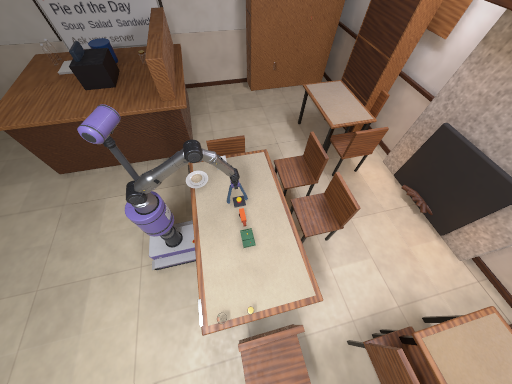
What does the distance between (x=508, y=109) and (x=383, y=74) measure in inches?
55.09

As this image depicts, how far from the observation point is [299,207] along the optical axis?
234.7 cm

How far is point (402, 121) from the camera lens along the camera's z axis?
310.8 centimetres

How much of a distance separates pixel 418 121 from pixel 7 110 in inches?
203.72

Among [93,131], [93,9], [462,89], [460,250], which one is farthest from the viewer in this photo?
[93,9]

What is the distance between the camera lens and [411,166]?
283.2cm

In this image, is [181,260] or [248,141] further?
[248,141]

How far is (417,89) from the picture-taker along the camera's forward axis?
2778 millimetres

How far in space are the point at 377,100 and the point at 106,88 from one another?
394.1 centimetres

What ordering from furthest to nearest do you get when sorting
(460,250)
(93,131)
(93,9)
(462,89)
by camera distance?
(93,9)
(460,250)
(462,89)
(93,131)

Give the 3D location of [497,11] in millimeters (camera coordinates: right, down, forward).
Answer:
(2366, -1769, 1966)

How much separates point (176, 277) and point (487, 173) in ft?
11.450

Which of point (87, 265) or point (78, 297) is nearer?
point (78, 297)

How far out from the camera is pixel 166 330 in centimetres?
204.9

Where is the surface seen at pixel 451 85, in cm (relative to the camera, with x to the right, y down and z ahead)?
(217.9, -118.7, 223.6)

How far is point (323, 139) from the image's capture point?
3663 mm

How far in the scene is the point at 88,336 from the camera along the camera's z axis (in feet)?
6.587

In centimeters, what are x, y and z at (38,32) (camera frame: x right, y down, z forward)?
(-350.8, -257.2, 323.5)

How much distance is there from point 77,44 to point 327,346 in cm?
452.5

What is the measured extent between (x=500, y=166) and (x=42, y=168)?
5.874 metres

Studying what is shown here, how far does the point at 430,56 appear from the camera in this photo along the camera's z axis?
8.558ft

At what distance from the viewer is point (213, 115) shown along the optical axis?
156.28 inches

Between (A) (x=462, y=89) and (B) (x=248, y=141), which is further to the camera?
(B) (x=248, y=141)
